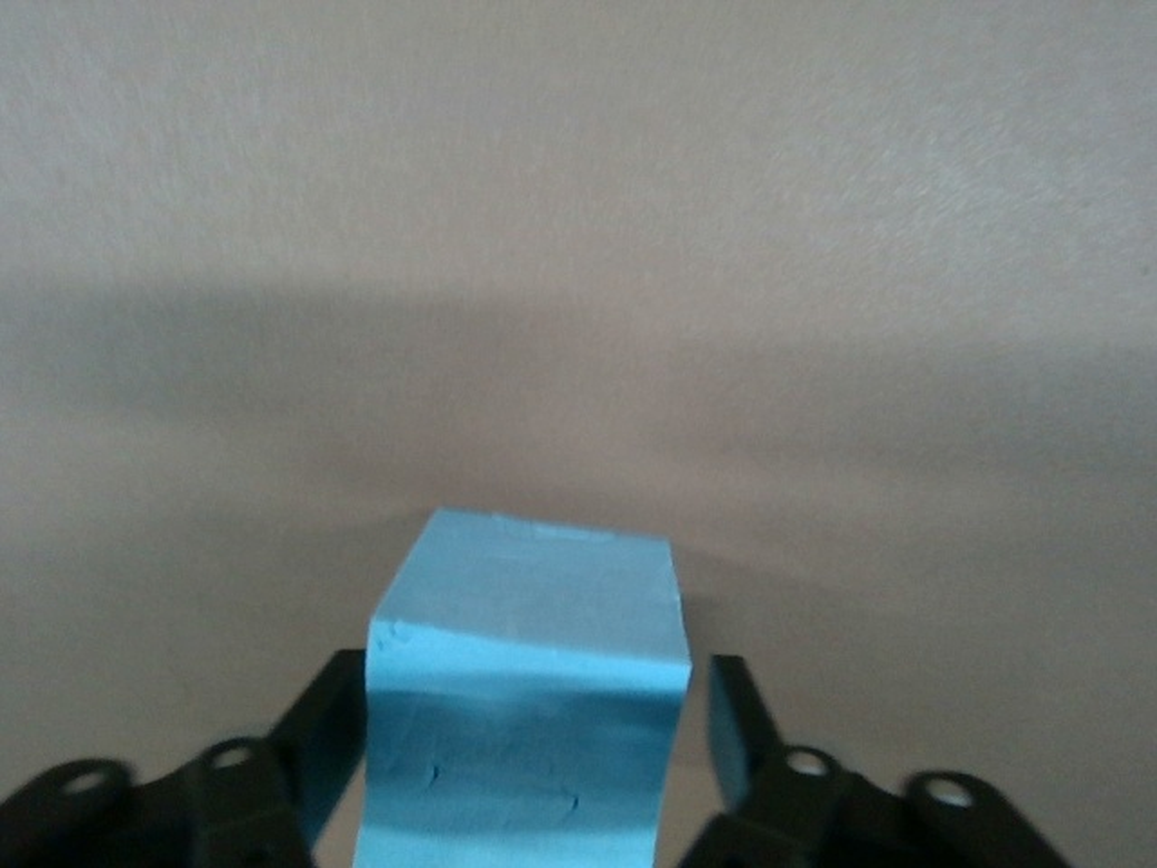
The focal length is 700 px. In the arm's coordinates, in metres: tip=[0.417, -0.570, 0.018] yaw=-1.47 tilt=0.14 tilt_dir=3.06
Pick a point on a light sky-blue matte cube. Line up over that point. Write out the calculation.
Light sky-blue matte cube: pixel (525, 715)
Spot straight below the gripper: (540, 706)
Offset right in the image ≈ 0.000 m
Offset up in the image ≈ 0.020 m
Image right, in the arm's axes = (cos(yaw), sin(yaw)) = (cos(-1.47), sin(-1.47)) = (0.101, -0.995)
Image up, in the arm's axes = (-sin(yaw), cos(yaw)) = (0.995, 0.101)
Move = offset right × image right + offset up × image up = 0.000 × (0.101, -0.995) + 0.020 × (0.995, 0.101) = (0.020, 0.002) m
Goal = tip + move = (0.417, -0.570) + (0.020, 0.002) = (0.437, -0.568) m
Distance to move = √(0.020² + 0.002²) = 0.02010 m
Already lined up (within 0.02 m)? 0.02010 ≥ 0.02, so no
